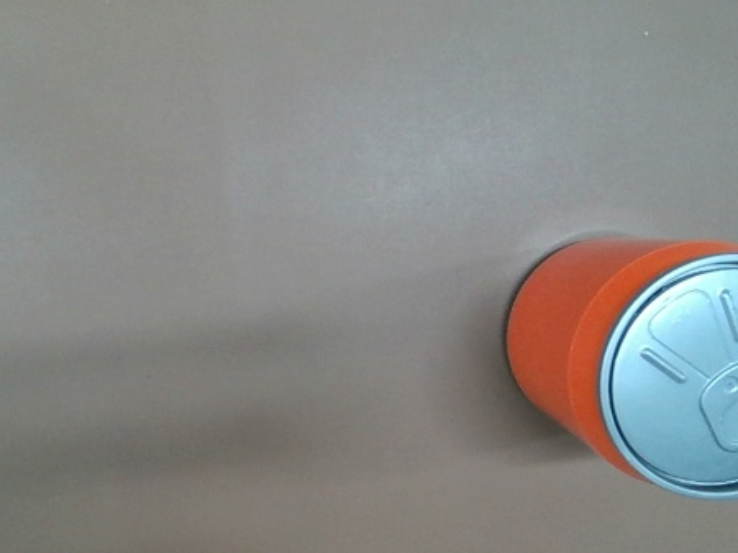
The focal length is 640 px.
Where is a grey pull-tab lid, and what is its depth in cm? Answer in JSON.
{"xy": [720, 381], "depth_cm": 41.2}
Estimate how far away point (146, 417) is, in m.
0.64
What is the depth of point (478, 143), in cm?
58.2
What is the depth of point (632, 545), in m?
0.65
